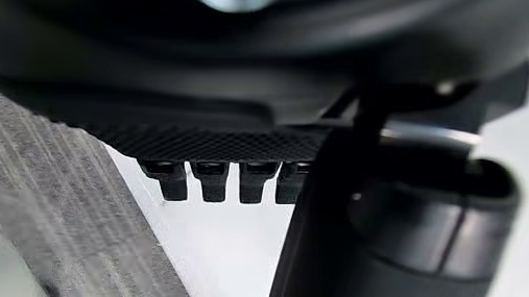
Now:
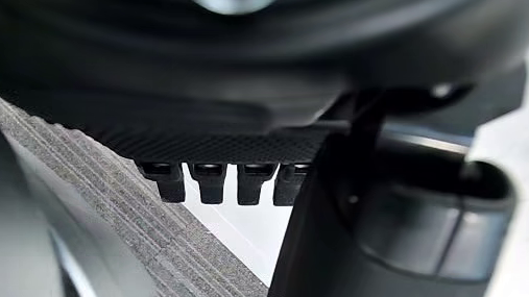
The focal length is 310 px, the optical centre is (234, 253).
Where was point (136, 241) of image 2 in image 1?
[82, 231]
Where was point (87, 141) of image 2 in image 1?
hidden
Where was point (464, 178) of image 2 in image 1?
on the gripper
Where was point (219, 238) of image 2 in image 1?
[167, 252]
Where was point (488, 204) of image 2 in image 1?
on the gripper
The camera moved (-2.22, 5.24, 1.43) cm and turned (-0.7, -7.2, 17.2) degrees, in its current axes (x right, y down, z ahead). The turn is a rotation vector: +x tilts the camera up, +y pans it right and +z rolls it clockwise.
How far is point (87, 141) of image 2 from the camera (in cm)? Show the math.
Same point in image 1: hidden, so can't triangulate
Depth by eye ≈ 62.5 cm
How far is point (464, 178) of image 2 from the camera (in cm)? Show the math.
Same point in image 1: it moves with the camera, so can't triangulate
Depth by eye ≈ 4.2 cm
